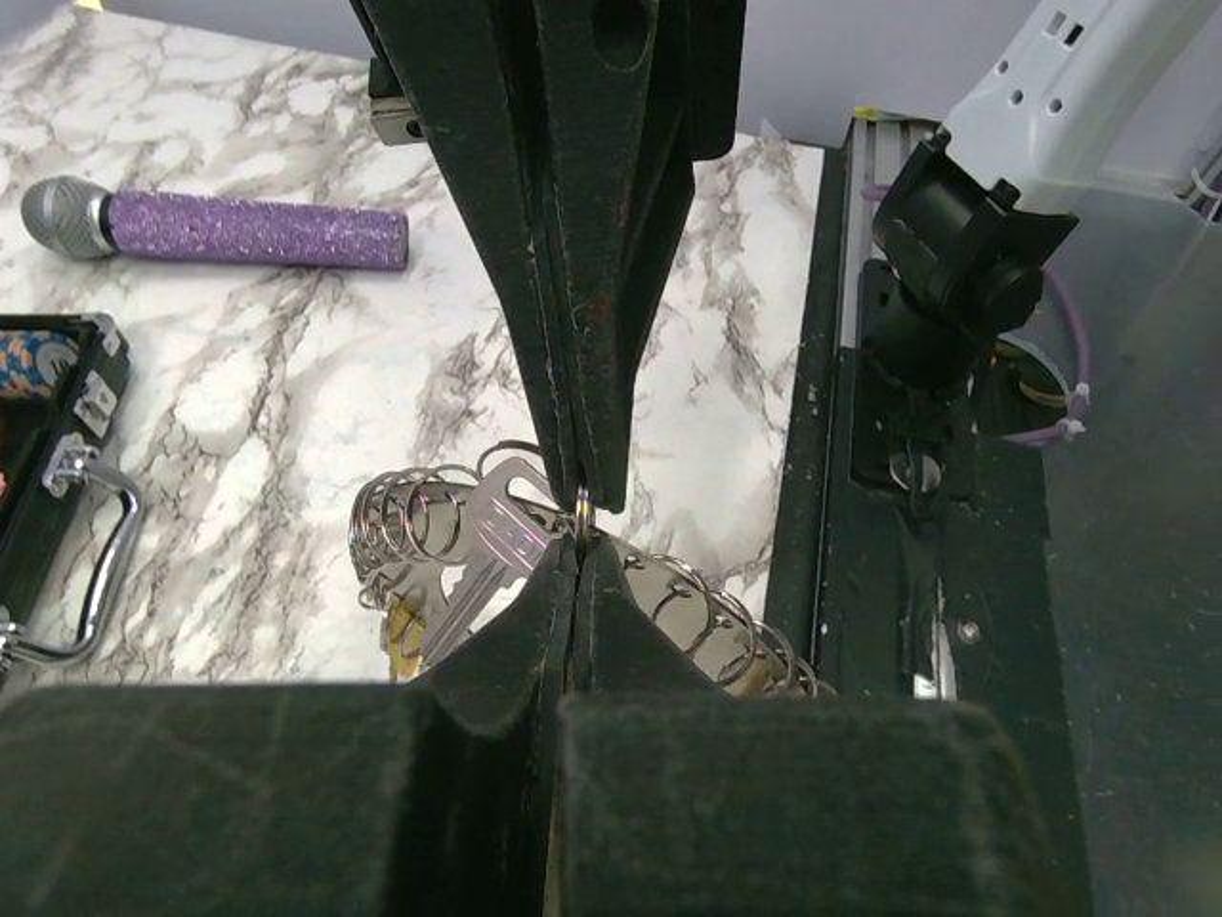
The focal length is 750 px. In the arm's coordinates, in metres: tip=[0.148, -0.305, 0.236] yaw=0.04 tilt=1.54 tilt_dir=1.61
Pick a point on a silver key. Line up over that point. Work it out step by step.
Silver key: at (510, 543)
Going straight down, the gripper lands at: (584, 561)
Gap right in the image ≈ -0.016 m
Gap up in the image ≈ 0.005 m
Image right, in the arm's axes = (cos(yaw), sin(yaw)) = (cos(0.04), sin(0.04)) = (0.999, 0.040)
Image up, in the arm's axes = (-sin(yaw), cos(yaw)) = (-0.040, 0.999)
Move = gap right × image right + gap up × image up = -0.016 × (0.999, 0.040) + 0.005 × (-0.040, 0.999) = (-0.016, 0.004) m
Target = tip + move = (0.148, -0.305) + (-0.016, 0.004) = (0.132, -0.301) m
Length of the move = √((-0.016)² + 0.004²) = 0.016 m
Lined up to begin with (within 0.02 m)? 0.016 < 0.02, so yes
